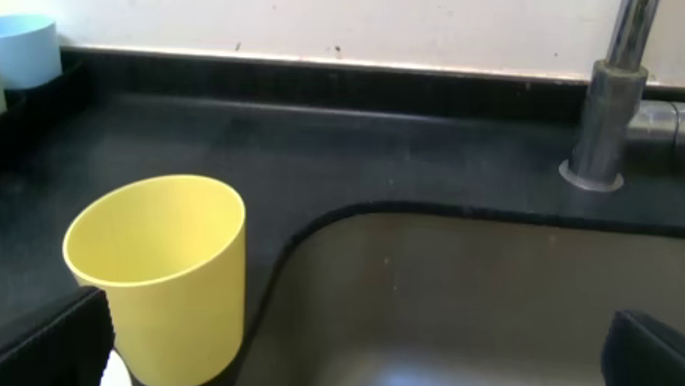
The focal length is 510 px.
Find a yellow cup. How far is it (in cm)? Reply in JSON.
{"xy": [153, 245], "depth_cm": 26.2}
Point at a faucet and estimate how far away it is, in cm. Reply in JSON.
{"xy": [625, 119], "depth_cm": 36.9}
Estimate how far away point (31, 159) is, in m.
0.432
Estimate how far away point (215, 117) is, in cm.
50.4
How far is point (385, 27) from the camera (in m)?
0.480
